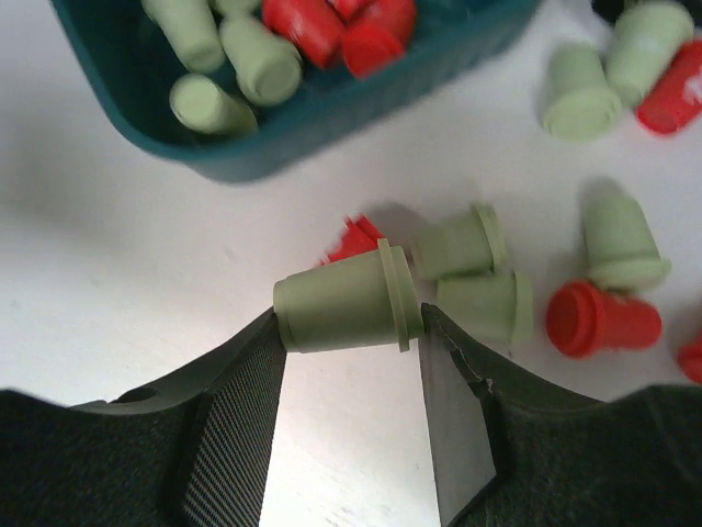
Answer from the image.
Question: how about the storage basket at column 362, row 110, is it farther than 10 centimetres from the camera
Answer: yep

Question: how about the pale green capsule at column 346, row 299, is it farther than 30 centimetres from the camera
Answer: nope

Question: how about the spot at pixel column 524, row 34, is it farther than 40 centimetres from the camera
Answer: nope

Question: how about the spot at pixel column 476, row 33, is it farther than 40 centimetres from the camera
Answer: nope

Question: how about the spot at pixel column 423, row 165, is it farther than 12 centimetres from the camera
Answer: yep

Question: how about the spot at pixel column 343, row 421, is it farther than 13 centimetres from the camera
Answer: yep

Question: Does the spot at pixel column 319, row 484 fall at a range of less than 10 centimetres from the camera?
Answer: nope

Question: The spot at pixel column 34, row 110 is how far from the camera? [cm] Number only.
Answer: 25.3

